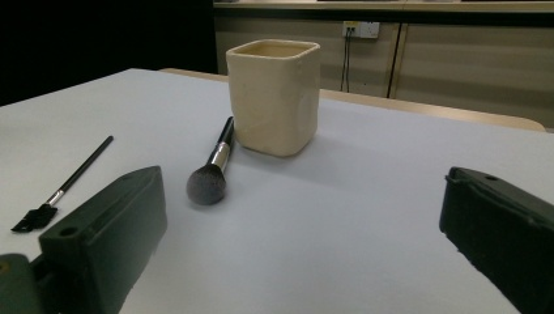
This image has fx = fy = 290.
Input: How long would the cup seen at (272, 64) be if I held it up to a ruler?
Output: Best guess, 5.3 inches.
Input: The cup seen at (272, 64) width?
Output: My estimate is 3.7 inches.
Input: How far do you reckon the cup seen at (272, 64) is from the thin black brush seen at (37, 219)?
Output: About 9.5 inches.
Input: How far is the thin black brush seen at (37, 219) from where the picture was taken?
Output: 9.4 inches, roughly.
